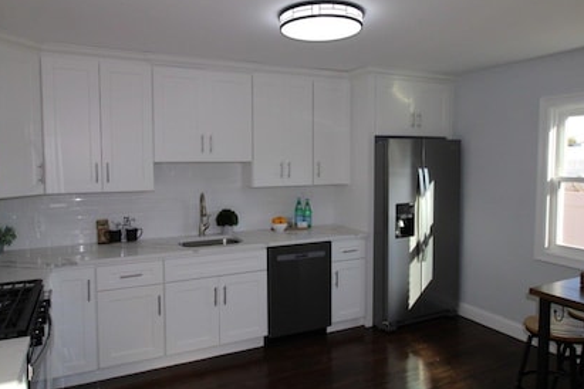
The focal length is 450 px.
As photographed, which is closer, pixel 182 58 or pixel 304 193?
pixel 182 58

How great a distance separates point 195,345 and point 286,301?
2.71ft

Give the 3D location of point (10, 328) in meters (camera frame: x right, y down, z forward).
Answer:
(-1.08, 0.52, 1.70)

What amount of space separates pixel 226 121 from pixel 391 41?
1.49 meters

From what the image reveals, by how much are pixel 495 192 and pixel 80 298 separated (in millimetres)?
3582

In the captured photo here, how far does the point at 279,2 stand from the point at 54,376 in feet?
9.08

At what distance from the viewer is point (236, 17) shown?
2603mm

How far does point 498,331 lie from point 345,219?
5.57 feet

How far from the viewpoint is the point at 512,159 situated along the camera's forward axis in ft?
13.2

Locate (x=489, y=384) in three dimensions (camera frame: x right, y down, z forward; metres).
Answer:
(1.36, 1.31, 3.15)

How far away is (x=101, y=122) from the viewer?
3.35 meters

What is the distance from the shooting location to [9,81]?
116 inches

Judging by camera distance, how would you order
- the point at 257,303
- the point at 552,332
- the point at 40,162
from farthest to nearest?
the point at 257,303 > the point at 40,162 > the point at 552,332

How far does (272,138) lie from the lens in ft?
13.3

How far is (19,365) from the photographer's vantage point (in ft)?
4.74

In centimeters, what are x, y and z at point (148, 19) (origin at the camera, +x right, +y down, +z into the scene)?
(-84, -102, 260)

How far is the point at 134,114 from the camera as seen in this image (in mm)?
3475

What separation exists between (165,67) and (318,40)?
1.48 meters

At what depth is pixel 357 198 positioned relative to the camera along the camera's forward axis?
4304 millimetres

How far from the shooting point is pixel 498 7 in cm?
252

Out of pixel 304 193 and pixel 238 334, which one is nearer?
pixel 238 334

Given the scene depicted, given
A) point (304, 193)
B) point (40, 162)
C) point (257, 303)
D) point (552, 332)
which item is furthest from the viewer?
point (304, 193)

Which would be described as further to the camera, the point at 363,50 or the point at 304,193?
the point at 304,193
